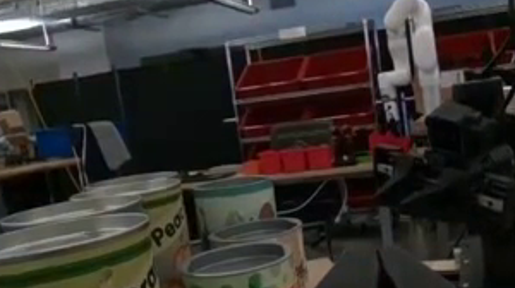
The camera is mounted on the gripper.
the tuna can at (234, 199) compared to the tall can at (157, 191), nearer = the tall can
length of the tuna can at (234, 199) = 5.8 centimeters
straight-line distance the tall can at (157, 191) to the tuna can at (234, 199) = 9.5 centimeters
the tuna can at (234, 199) physical width = 3.3 centimeters
